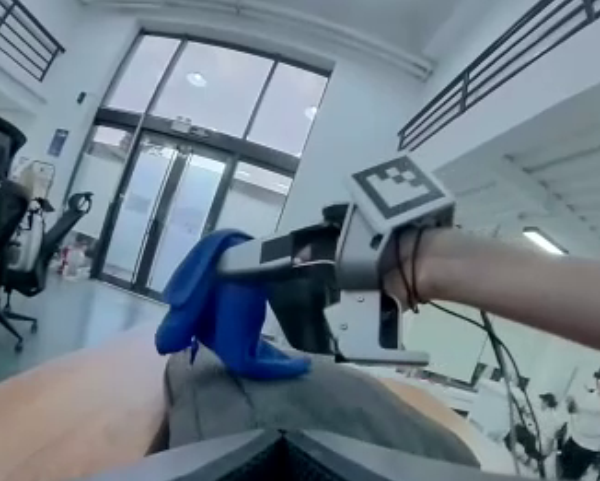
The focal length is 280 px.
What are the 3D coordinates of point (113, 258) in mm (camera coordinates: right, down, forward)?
(-2937, 205, 3859)

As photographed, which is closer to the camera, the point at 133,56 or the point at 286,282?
the point at 286,282

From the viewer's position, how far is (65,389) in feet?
0.870

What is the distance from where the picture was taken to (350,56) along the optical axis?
14.362 ft

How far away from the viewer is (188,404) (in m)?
0.217

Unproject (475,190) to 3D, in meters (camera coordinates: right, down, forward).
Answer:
(2.024, -0.626, 3.014)

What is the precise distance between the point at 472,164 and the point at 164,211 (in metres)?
3.990

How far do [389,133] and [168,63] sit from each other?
12.931 feet

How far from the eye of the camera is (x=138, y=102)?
4227mm

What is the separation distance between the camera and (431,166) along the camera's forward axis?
265.7 cm

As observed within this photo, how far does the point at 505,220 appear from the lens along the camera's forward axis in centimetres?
327.0

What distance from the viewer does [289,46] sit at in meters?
4.319

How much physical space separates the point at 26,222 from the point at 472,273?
2.240m

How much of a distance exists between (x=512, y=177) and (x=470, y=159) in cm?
49.0

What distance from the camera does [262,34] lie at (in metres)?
4.224

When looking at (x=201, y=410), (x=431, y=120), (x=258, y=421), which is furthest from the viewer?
(x=431, y=120)

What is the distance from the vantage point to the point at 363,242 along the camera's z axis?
188 mm

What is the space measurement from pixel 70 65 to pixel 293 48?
3898 millimetres

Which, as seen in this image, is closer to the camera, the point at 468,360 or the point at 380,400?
the point at 380,400

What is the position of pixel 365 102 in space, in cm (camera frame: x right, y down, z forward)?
(104.3, -221.4, 432.2)

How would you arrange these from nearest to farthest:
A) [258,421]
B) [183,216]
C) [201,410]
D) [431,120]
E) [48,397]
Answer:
1. [258,421]
2. [201,410]
3. [48,397]
4. [431,120]
5. [183,216]

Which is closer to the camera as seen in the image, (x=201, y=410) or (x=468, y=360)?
(x=201, y=410)

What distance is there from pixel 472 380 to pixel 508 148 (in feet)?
13.994
